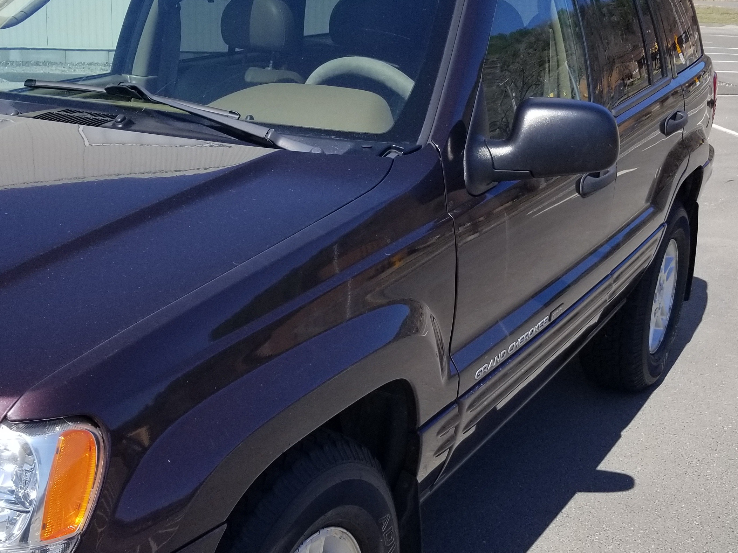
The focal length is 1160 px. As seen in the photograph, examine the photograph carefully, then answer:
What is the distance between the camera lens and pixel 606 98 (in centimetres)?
395

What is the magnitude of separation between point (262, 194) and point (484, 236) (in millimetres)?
718

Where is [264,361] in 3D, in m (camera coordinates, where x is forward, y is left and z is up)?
(2.09, 0.19, -0.15)

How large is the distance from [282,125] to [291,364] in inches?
36.0

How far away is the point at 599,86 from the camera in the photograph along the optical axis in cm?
390

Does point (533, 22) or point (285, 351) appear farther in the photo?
point (533, 22)

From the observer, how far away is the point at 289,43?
3.21 metres

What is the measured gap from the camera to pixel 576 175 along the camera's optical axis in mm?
3558

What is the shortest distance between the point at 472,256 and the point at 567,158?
34cm

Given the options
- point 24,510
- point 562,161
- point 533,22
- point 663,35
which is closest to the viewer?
point 24,510

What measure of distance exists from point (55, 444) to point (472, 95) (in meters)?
1.58

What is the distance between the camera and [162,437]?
6.13 feet

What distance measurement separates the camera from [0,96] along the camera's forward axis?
3.16 m

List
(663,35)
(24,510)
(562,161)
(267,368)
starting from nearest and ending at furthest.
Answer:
(24,510) → (267,368) → (562,161) → (663,35)

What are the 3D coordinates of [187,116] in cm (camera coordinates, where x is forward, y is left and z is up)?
(294, 46, 41)

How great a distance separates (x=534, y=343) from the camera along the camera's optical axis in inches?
137

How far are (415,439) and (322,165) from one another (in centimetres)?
68

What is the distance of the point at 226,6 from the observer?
3.38 meters

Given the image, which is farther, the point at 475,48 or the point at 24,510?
the point at 475,48

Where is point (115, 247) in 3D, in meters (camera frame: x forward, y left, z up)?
(2.18, 0.48, 0.05)

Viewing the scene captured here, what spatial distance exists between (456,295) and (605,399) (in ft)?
8.49

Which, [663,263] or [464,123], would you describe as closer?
[464,123]

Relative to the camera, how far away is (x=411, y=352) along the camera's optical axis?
2593mm
